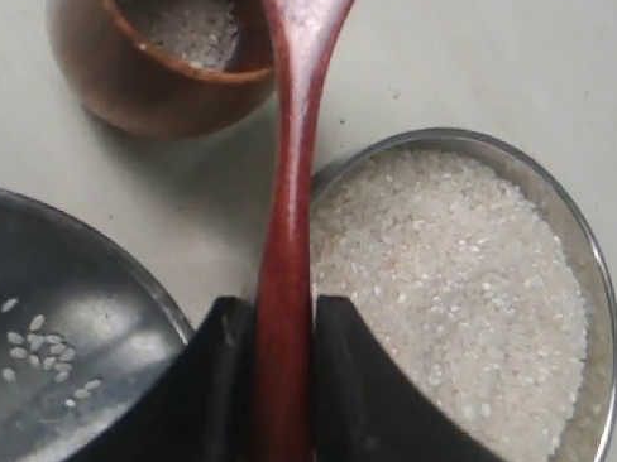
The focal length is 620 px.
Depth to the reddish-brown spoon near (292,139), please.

0.111 m.

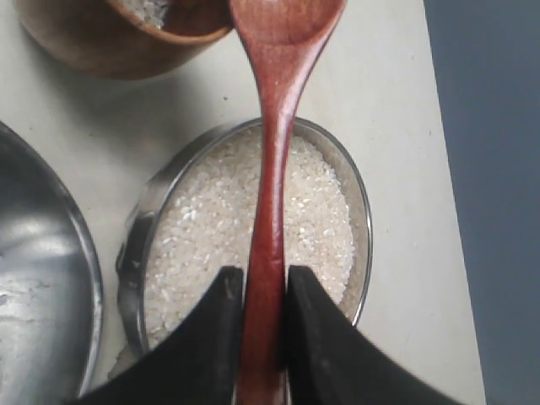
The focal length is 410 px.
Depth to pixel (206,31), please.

0.157 m.

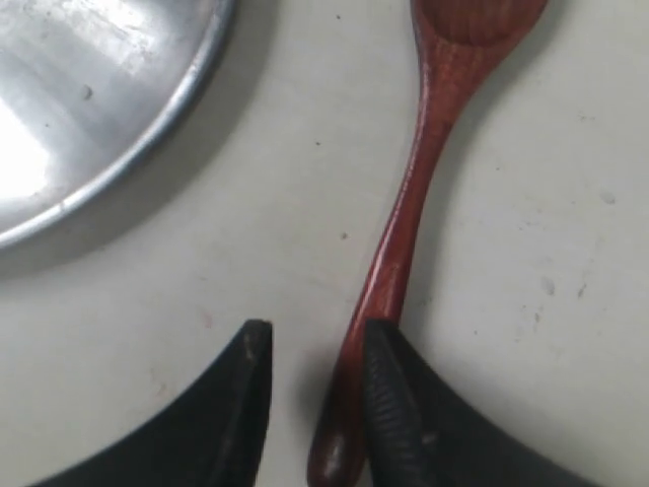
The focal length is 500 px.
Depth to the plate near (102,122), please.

0.139 m.

